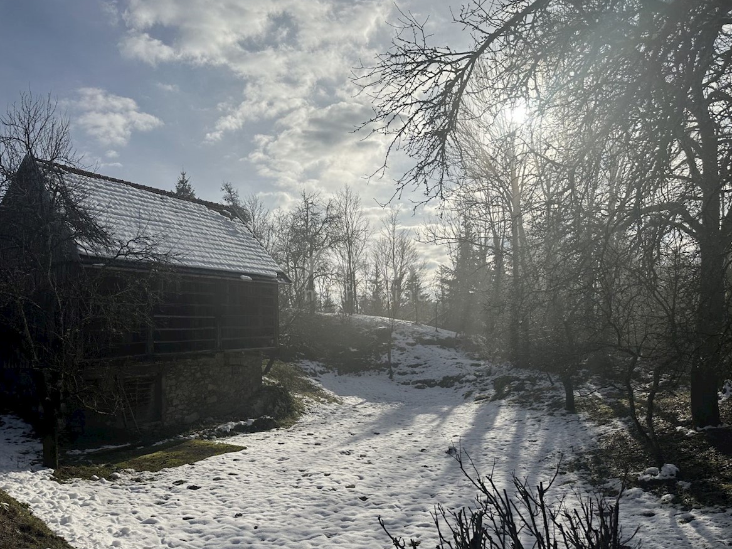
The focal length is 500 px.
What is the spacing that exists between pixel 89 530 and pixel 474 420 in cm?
1166

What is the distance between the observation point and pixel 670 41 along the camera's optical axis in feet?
17.9

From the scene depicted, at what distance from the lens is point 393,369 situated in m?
28.0

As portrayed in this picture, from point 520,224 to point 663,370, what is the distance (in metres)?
3.16

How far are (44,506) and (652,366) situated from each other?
1197cm

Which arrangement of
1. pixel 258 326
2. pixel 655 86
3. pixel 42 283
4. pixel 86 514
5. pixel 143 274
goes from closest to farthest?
pixel 655 86, pixel 86 514, pixel 42 283, pixel 143 274, pixel 258 326

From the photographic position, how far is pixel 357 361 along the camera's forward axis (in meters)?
28.6

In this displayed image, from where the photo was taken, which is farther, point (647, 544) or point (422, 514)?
point (422, 514)

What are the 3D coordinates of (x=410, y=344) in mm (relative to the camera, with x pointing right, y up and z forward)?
(2817, -4454, 31359)

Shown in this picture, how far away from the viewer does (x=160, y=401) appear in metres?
14.8

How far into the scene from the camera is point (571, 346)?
12564 mm

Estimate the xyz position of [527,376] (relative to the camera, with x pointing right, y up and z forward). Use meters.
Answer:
(6.52, -4.12, 19.95)

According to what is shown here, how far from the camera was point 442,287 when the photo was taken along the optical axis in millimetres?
42790

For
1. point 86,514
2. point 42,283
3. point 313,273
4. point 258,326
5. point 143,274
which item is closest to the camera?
point 86,514

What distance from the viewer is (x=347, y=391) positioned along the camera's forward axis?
2328 centimetres

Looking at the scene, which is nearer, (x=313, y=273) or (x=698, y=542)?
(x=698, y=542)

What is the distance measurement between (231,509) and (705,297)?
25.5ft

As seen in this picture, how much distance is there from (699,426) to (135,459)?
11.8 meters

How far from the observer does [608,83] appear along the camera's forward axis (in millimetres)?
5558

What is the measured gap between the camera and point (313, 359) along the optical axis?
27356 mm

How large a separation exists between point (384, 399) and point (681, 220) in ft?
54.1

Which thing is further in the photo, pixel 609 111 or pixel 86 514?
pixel 86 514

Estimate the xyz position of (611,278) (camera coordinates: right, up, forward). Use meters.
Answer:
(3.45, -0.05, 6.94)
